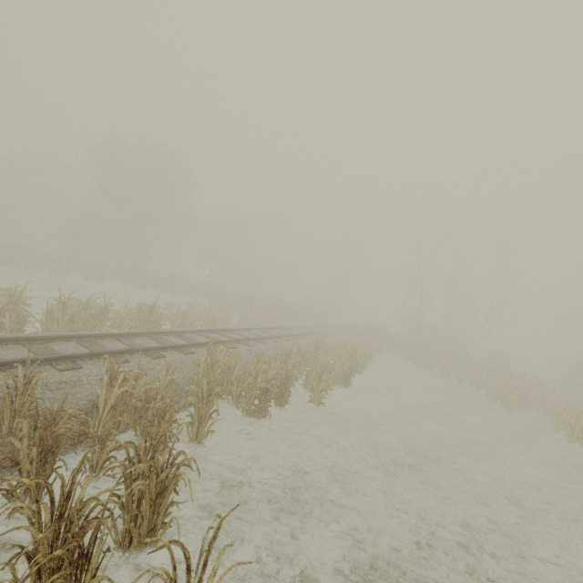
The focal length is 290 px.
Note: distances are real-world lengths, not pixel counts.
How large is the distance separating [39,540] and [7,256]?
2777cm

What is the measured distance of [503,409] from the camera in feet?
53.5

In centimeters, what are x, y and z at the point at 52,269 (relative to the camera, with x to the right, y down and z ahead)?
(-1920, -179, 2341)

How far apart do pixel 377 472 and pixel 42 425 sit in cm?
745

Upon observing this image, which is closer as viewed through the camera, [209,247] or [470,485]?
[470,485]

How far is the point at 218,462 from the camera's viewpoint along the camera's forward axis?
6.59 m

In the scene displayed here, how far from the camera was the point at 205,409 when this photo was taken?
258 inches

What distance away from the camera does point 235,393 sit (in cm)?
873

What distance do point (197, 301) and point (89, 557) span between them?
27.3 meters

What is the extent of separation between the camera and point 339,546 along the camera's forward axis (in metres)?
5.14

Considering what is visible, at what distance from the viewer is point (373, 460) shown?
324 inches

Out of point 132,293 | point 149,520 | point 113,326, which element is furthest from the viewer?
point 132,293

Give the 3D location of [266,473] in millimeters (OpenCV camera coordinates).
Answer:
(-569, 4125, 6617)

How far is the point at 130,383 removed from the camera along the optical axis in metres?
6.05

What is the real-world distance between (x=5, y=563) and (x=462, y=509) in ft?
27.7

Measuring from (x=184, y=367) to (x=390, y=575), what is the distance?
707cm

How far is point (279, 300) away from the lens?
1356 inches

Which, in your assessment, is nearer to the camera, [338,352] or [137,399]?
[137,399]

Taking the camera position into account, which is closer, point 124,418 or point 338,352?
point 124,418

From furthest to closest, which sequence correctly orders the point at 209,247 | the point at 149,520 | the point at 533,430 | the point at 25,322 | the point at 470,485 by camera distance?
the point at 209,247 → the point at 533,430 → the point at 25,322 → the point at 470,485 → the point at 149,520

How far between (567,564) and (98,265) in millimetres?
31501

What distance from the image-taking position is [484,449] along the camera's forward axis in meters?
10.8
